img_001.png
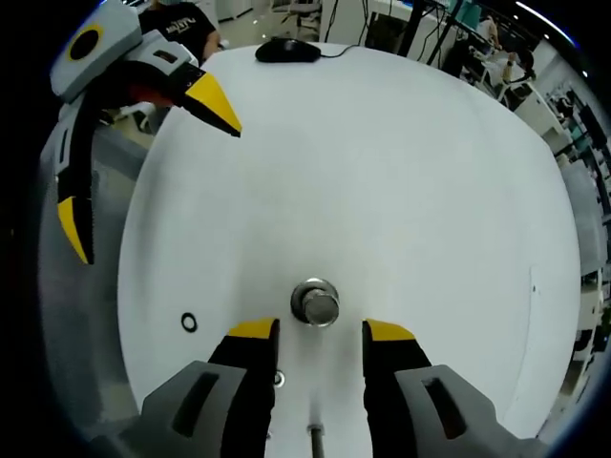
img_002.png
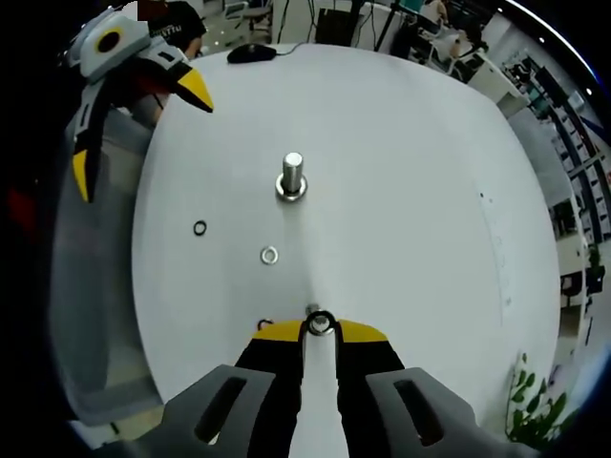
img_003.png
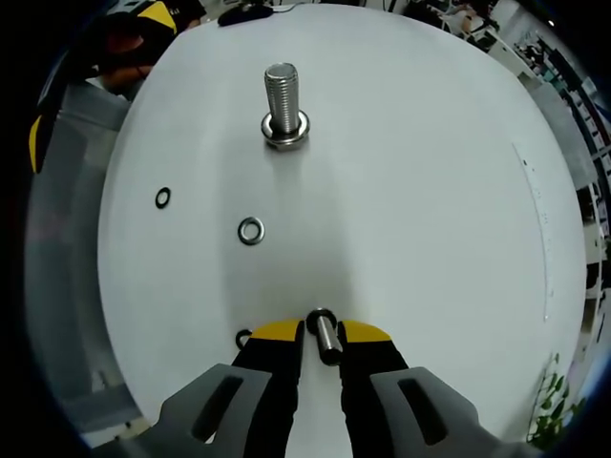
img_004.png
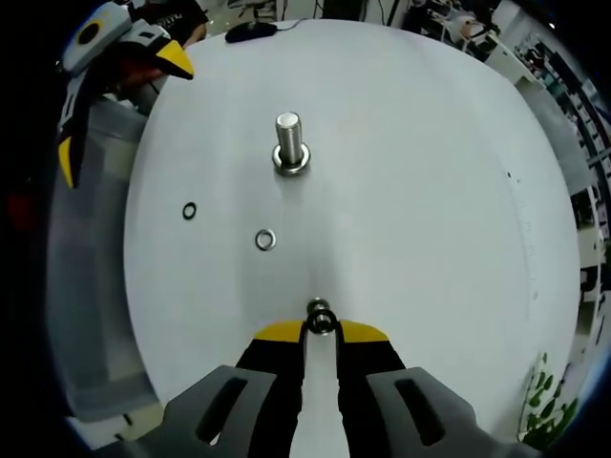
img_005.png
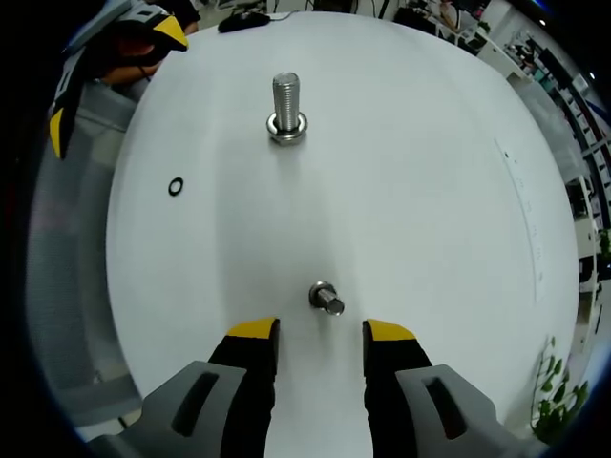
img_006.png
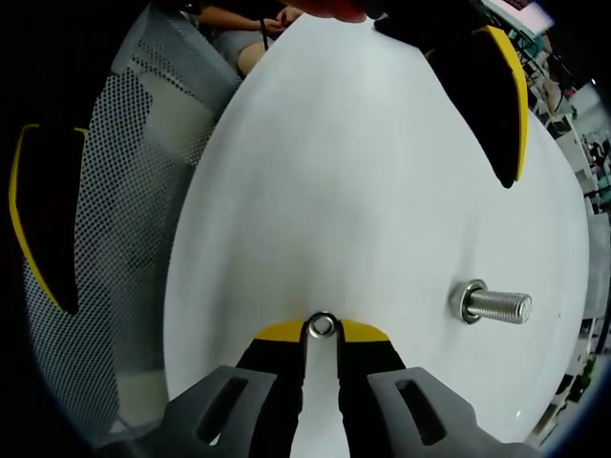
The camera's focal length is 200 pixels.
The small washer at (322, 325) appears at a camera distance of 12.1 centimeters.
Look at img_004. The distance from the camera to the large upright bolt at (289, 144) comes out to 14.8 centimeters.
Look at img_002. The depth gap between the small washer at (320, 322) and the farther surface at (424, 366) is 6.9 centimeters.
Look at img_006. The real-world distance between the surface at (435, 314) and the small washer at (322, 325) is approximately 8.6 centimeters.
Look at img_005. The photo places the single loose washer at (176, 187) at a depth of 15.4 centimeters.
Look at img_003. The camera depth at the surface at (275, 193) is 13.8 centimeters.
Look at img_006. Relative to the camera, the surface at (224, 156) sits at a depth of 13.7 centimeters.
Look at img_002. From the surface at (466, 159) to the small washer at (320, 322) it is 40.7 centimeters.
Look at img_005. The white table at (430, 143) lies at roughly 18.3 centimeters from the camera.
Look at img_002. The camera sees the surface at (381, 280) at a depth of 21.8 centimeters.
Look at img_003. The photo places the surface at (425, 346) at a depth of 12.1 centimeters.
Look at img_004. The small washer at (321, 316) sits 12.2 centimeters from the camera.
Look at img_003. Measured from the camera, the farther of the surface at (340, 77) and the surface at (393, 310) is the surface at (340, 77).
